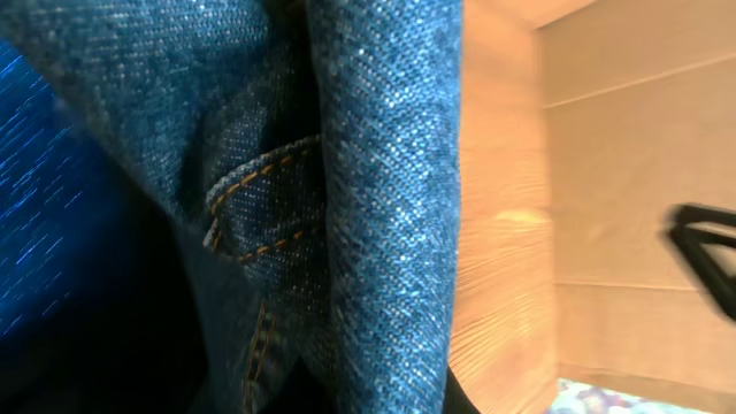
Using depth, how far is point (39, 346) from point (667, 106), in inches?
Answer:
About 35.2 in, straight-line.
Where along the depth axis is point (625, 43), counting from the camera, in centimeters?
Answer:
69.1 cm, roughly.
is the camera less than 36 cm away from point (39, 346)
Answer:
yes
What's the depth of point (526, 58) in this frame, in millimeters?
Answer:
Around 762 mm.
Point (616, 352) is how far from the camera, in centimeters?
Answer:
Point (616, 352) sits about 75.6 cm away.
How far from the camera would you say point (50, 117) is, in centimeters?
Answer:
About 24.2 cm from the camera.
